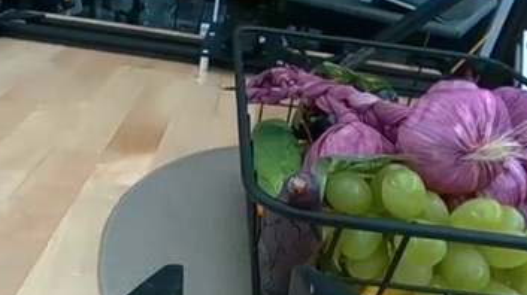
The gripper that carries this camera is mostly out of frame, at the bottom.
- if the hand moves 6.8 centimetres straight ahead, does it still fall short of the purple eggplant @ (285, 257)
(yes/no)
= yes
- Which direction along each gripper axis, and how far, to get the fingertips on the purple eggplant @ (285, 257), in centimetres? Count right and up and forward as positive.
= [4, -6, 14]
